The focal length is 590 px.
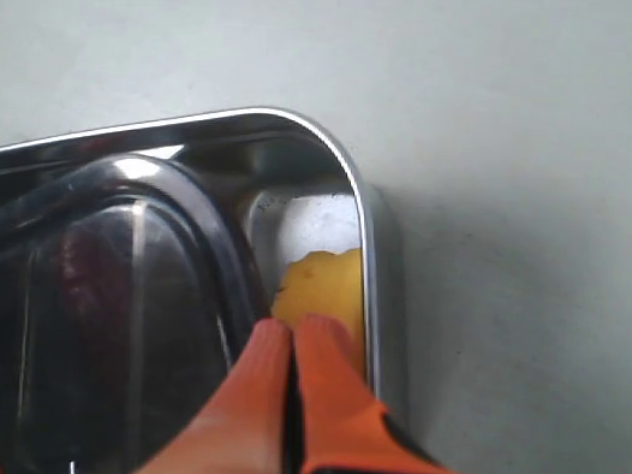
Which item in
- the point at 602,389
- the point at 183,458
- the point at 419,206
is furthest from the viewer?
the point at 419,206

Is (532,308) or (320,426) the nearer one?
(320,426)

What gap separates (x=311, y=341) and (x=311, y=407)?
0.066 ft

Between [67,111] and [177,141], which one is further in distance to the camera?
[67,111]

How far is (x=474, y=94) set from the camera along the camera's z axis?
20.2 centimetres

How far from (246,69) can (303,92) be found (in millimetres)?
31

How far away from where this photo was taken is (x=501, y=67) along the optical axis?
0.199 metres

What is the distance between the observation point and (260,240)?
0.237 metres

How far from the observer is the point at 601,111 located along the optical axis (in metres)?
0.184

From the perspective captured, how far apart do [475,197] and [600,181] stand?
0.121ft

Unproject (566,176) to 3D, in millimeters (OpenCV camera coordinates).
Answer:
(78, -19, 187)

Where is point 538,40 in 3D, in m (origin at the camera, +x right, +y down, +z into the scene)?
(0.072, -0.064, 0.194)

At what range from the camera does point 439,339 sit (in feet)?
0.661

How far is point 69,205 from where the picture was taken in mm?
181

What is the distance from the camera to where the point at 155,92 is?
27.1 cm

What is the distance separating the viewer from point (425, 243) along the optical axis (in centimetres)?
20.6

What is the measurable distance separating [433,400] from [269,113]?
4.24 inches

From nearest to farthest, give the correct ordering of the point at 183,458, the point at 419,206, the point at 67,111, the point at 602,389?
1. the point at 183,458
2. the point at 602,389
3. the point at 419,206
4. the point at 67,111

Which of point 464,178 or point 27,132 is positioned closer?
point 464,178

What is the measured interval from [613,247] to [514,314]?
3.5 cm

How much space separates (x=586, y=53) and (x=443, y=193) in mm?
61

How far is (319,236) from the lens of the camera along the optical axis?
22.5 centimetres

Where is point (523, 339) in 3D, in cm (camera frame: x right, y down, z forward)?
(6.4, 3.2, 18.9)
